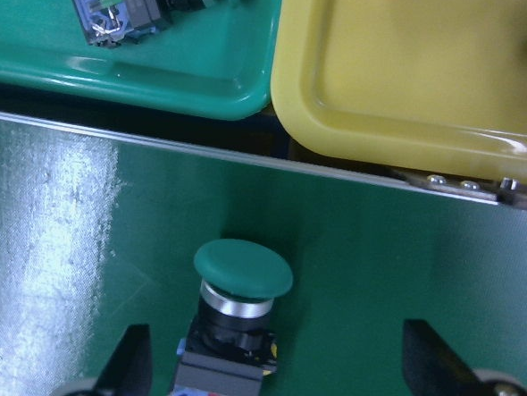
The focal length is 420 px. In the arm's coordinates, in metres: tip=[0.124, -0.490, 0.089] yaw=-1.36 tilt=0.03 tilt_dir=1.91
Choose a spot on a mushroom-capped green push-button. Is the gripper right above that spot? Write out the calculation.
Mushroom-capped green push-button: at (244, 268)
Spot straight below the gripper: (272, 324)
Error right in the image ≈ -0.010 m
Error up in the image ≈ 0.023 m
Image right, in the arm's axes = (cos(yaw), sin(yaw)) = (cos(-1.36), sin(-1.36)) = (0.209, -0.978)
Image up, in the arm's axes = (-sin(yaw), cos(yaw)) = (0.978, 0.209)
Move = error right × image right + error up × image up = -0.010 × (0.209, -0.978) + 0.023 × (0.978, 0.209) = (0.020, 0.015) m
New position = tip + move = (0.124, -0.490) + (0.020, 0.015) = (0.144, -0.475) m
Distance to move = √(0.020² + 0.015²) = 0.025 m
Lined up (within 0.02 m)? 0.025 ≥ 0.02, so no
